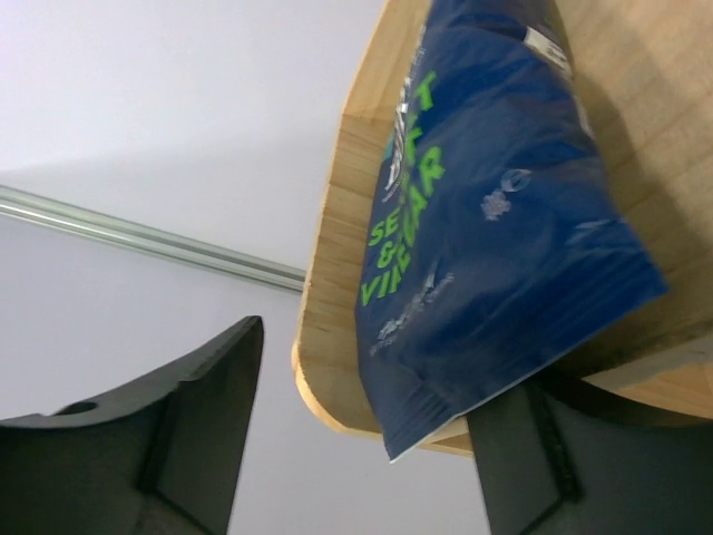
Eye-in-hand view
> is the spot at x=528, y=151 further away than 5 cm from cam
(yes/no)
yes
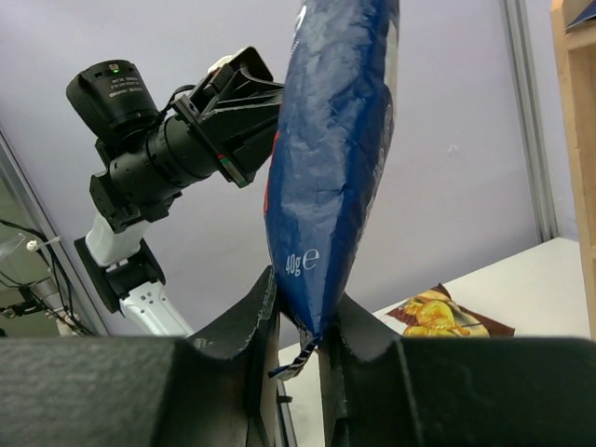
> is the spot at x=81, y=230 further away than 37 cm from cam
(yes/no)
yes
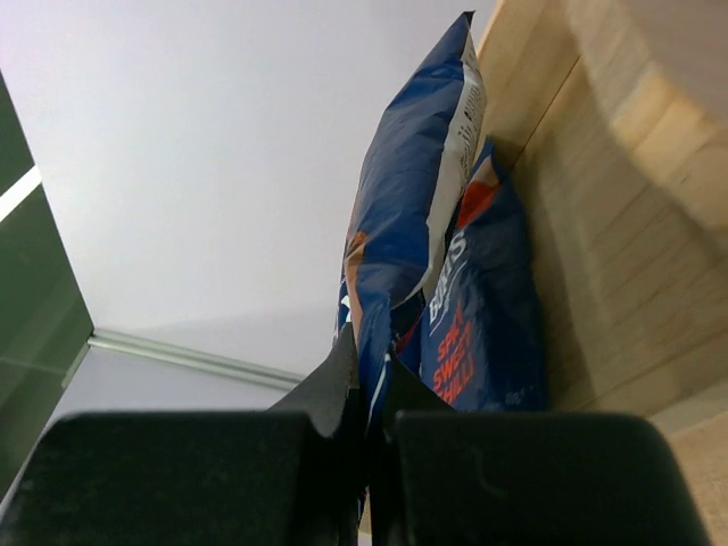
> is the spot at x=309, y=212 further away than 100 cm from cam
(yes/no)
no
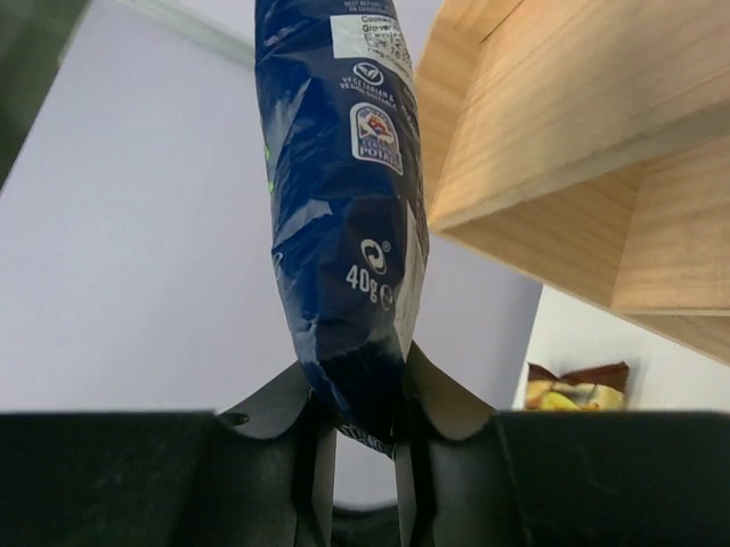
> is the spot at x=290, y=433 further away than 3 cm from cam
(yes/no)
yes
